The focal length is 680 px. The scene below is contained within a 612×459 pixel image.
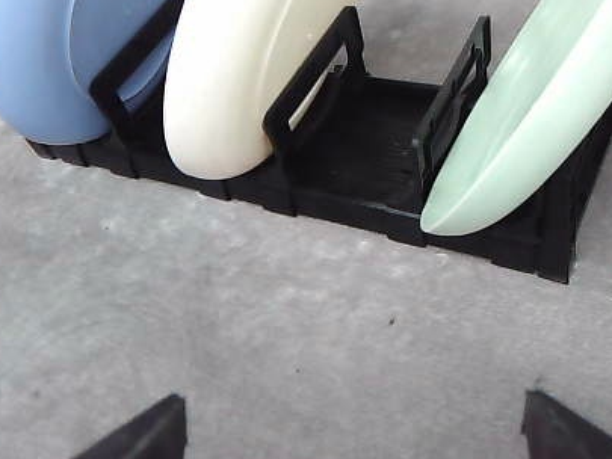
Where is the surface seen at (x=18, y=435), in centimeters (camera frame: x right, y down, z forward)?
(-15.5, 11.2, 38.0)

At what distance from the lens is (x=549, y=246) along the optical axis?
0.33 m

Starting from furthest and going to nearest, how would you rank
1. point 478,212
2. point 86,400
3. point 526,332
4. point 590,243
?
point 86,400, point 590,243, point 526,332, point 478,212

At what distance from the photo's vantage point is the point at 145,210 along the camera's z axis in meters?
0.47

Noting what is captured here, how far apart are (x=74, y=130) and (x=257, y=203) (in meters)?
0.13

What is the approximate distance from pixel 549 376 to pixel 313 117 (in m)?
0.21

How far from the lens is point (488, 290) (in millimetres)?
354

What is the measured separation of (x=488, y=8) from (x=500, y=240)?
23.3 centimetres

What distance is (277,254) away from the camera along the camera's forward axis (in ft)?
1.35

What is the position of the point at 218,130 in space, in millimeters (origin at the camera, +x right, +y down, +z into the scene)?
(-43, -49, 346)

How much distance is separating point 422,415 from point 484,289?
0.254ft

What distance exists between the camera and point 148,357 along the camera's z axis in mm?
389

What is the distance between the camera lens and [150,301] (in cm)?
41.5

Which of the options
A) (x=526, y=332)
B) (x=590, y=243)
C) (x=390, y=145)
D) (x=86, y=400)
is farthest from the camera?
(x=390, y=145)

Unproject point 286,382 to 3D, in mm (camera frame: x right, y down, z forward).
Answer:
(-10, 80, 353)

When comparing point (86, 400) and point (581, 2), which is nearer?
point (581, 2)

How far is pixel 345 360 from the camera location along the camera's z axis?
13.86 inches

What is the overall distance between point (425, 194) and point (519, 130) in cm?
12.4

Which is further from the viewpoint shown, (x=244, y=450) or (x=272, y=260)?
(x=272, y=260)

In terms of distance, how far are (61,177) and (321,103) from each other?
20.9cm

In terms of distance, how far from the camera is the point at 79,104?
1.446 feet

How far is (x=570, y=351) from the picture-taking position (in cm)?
32.0

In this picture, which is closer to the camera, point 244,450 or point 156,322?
point 244,450
